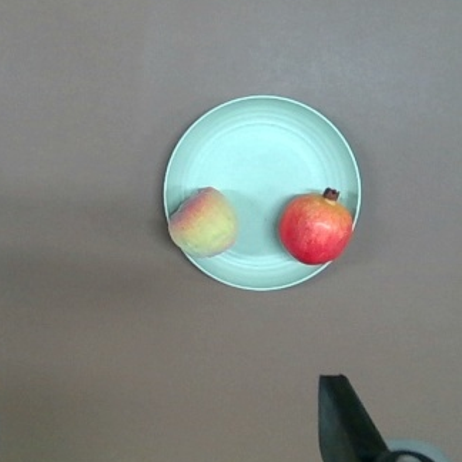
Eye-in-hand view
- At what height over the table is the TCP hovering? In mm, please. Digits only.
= 497
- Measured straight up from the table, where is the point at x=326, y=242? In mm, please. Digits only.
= 77
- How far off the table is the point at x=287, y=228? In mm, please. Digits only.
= 56
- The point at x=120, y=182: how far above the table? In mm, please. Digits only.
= 0
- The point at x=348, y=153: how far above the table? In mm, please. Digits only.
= 18
